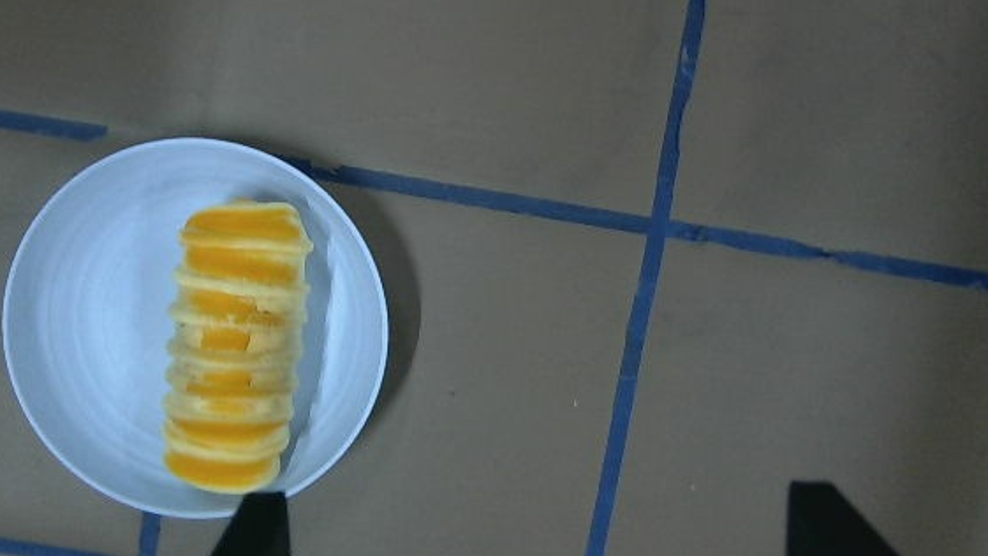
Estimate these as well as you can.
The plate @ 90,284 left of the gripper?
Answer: yes
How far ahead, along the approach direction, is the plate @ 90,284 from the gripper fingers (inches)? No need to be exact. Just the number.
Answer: 11
